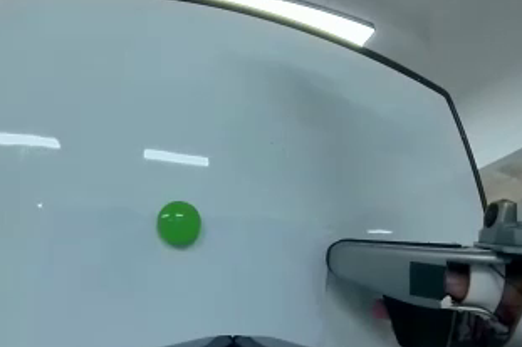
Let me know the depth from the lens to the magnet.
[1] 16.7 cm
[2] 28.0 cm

1

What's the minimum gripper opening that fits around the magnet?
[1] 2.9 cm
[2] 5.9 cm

1

